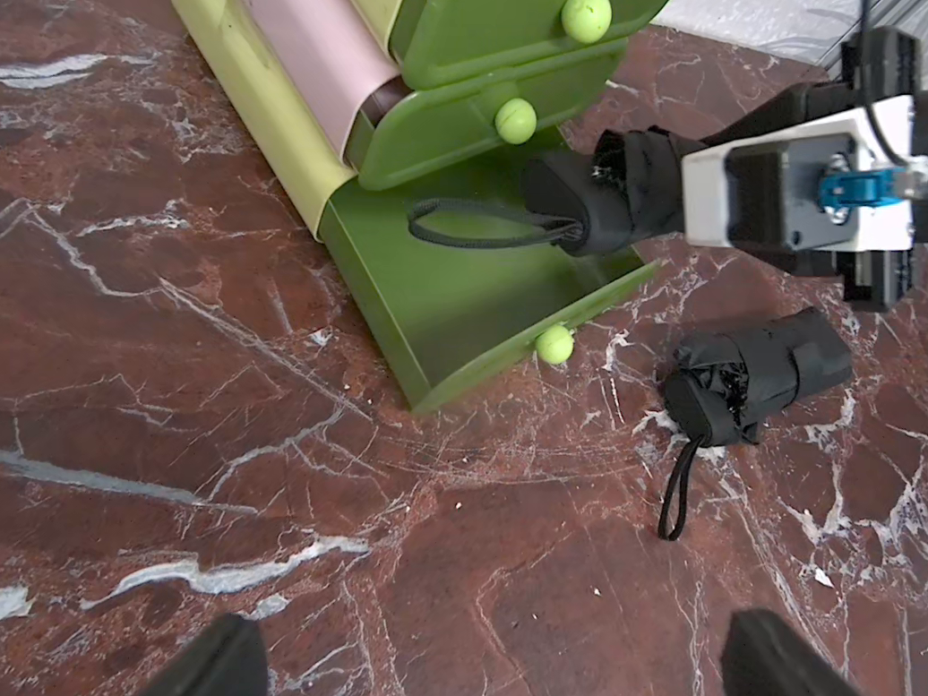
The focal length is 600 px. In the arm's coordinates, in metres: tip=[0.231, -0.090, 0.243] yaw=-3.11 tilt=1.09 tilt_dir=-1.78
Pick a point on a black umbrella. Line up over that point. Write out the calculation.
Black umbrella: at (578, 204)
Going straight down, the gripper lands at: (284, 687)
Offset right in the image ≈ 0.075 m
Offset up in the image ≈ 0.171 m
Image right, in the arm's axes = (cos(yaw), sin(yaw)) = (cos(-3.11), sin(-3.11)) = (-1.000, -0.032)
Image up, in the arm's axes = (-sin(yaw), cos(yaw)) = (0.032, -1.000)
Move = offset right × image right + offset up × image up = 0.075 × (-1.000, -0.032) + 0.171 × (0.032, -1.000) = (-0.070, -0.173) m
Target = tip + move = (0.231, -0.090) + (-0.070, -0.173) = (0.161, -0.263) m
Length of the move = √((-0.070)² + (-0.173)²) = 0.187 m
Lined up to begin with (within 0.02 m)? 0.187 ≥ 0.02, so no
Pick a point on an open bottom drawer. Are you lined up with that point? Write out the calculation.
Open bottom drawer: at (457, 298)
Going straight down, the gripper lands at: (284, 687)
Offset right in the image ≈ 0.074 m
Offset up in the image ≈ 0.210 m
Image right, in the arm's axes = (cos(yaw), sin(yaw)) = (cos(-3.11), sin(-3.11)) = (-1.000, -0.032)
Image up, in the arm's axes = (-sin(yaw), cos(yaw)) = (0.032, -1.000)
Move = offset right × image right + offset up × image up = 0.074 × (-1.000, -0.032) + 0.210 × (0.032, -1.000) = (-0.067, -0.212) m
Target = tip + move = (0.231, -0.090) + (-0.067, -0.212) = (0.164, -0.302) m
Length of the move = √((-0.067)² + (-0.212)²) = 0.222 m
Lined up (within 0.02 m)? 0.222 ≥ 0.02, so no
